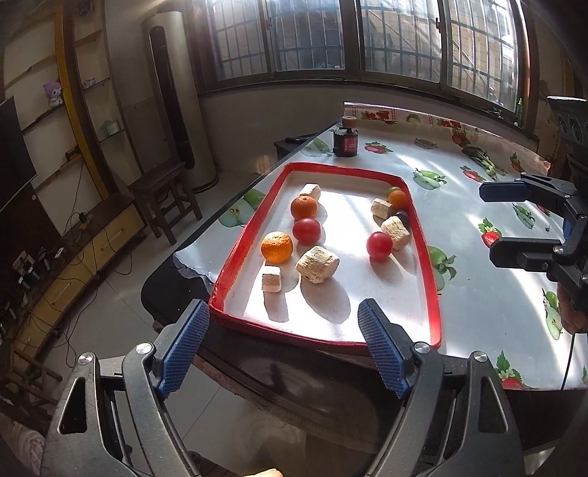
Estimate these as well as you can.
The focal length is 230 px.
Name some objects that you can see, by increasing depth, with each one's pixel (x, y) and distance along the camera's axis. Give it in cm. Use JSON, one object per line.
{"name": "beige foam chunk", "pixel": [318, 264], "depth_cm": 20.8}
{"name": "beige foam chunk", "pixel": [271, 281], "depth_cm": 20.9}
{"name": "red tomato", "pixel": [379, 245], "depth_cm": 23.2}
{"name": "orange fruit", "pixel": [276, 247], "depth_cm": 23.5}
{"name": "beige foam chunk", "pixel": [393, 226], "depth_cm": 25.3}
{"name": "red tomato", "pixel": [307, 231], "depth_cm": 25.6}
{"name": "orange fruit", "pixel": [302, 207], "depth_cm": 28.6}
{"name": "beige foam chunk", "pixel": [381, 208], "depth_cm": 29.0}
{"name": "orange fruit", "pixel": [397, 198], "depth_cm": 29.2}
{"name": "beige foam chunk", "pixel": [313, 190], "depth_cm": 31.3}
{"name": "dark glass bottle", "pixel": [345, 138], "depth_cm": 45.0}
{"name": "wooden stool", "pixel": [143, 189], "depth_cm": 119.2}
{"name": "wooden drawer cabinet", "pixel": [125, 226], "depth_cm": 135.2}

